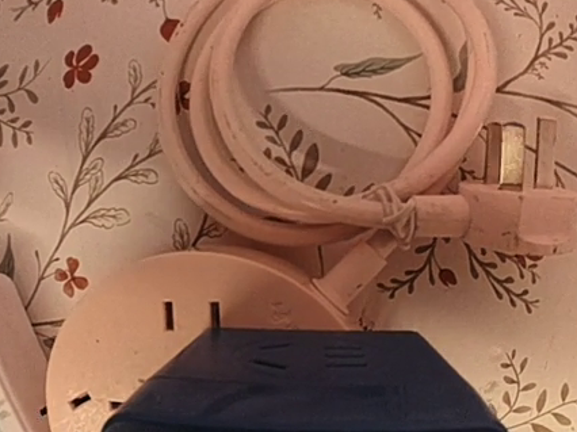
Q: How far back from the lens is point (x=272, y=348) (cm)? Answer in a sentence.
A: I'd say 9.5 centimeters.
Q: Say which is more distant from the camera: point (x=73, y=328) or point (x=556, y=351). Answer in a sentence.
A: It would be point (x=556, y=351).
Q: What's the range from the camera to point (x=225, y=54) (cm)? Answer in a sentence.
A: It's about 15.2 centimeters away.
